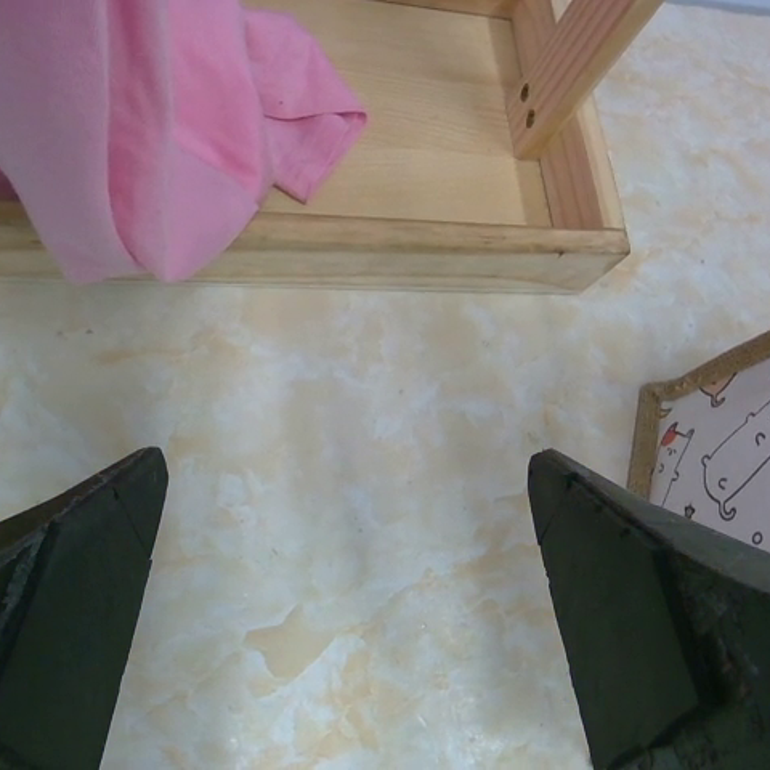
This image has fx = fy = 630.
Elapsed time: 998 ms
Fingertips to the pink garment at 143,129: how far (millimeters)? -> ~109 mm
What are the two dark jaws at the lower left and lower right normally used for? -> They are normally used to grip and hold objects.
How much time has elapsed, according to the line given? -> 998 ms
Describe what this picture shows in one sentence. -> Two dark gripper fingers are over a pale marbled surface, with a pink cloth draped over the edge of a light wooden frame and part of a white item with cartoon drawings and a brown border at the right.
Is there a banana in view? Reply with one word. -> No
